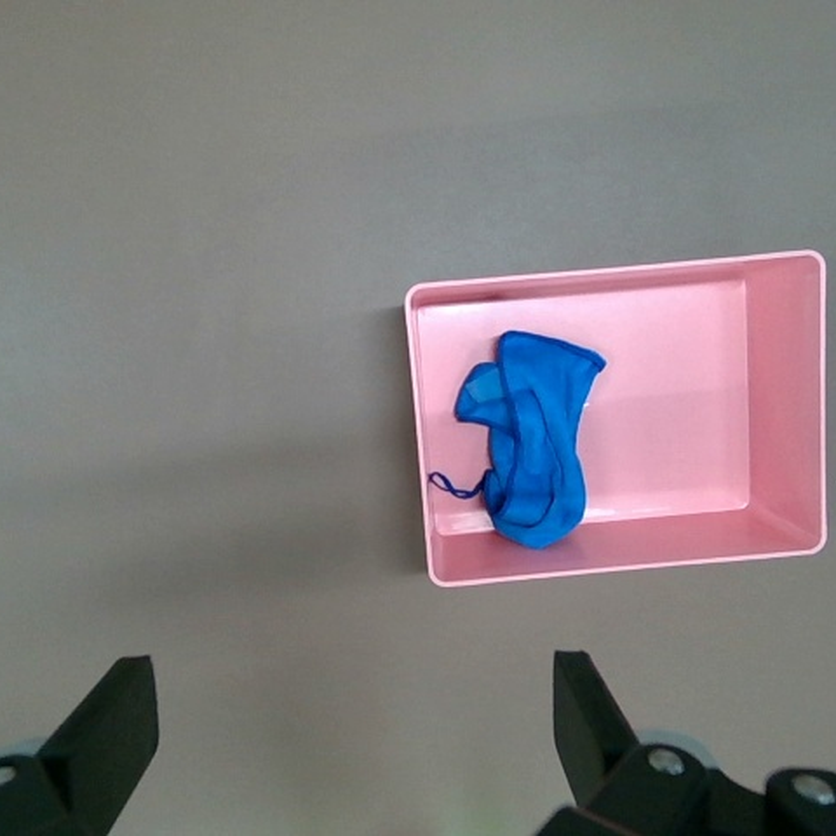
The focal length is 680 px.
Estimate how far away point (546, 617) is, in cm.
65.0
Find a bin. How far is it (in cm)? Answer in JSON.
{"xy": [788, 410], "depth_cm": 56.2}
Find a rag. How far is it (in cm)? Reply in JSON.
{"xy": [532, 434], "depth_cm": 59.1}
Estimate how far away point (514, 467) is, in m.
0.603
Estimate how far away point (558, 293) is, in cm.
60.1
